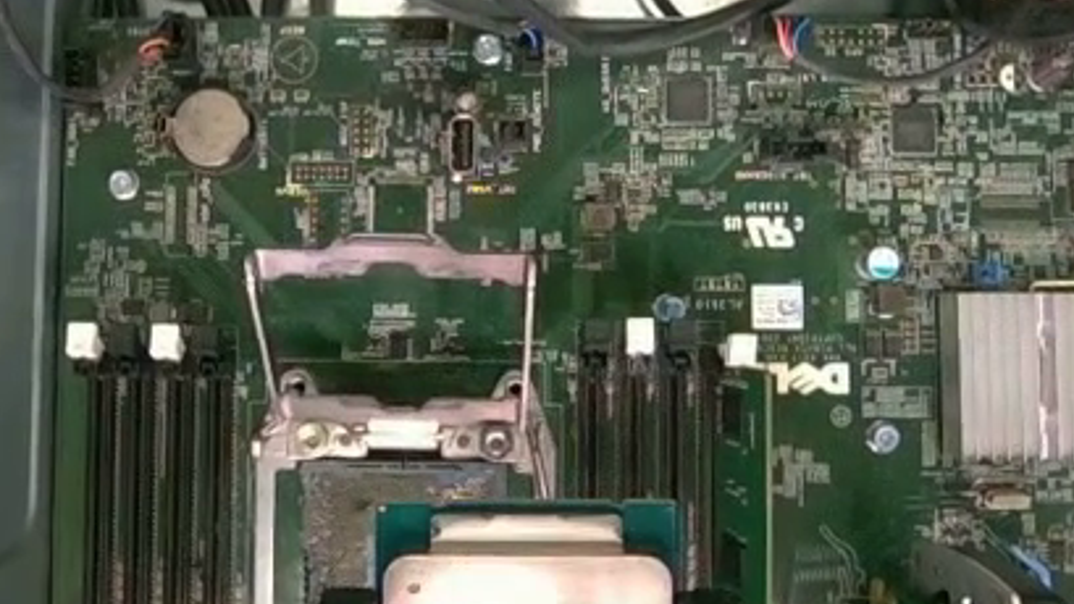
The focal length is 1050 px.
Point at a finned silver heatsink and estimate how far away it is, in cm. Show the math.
Location: (1041, 363)
Endpoints: (1041, 292), (1041, 460)
Span in pixels = 460 - 292 = 168 px
Real span ≈ 4.1 cm
Distance = focal length × real span / span in pixels = 1050 × 4.1 / 168 = 25.6 cm
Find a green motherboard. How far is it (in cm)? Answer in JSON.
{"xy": [731, 214], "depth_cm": 26.7}
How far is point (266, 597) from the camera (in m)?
0.260
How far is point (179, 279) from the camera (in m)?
0.268
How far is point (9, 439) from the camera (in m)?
0.247
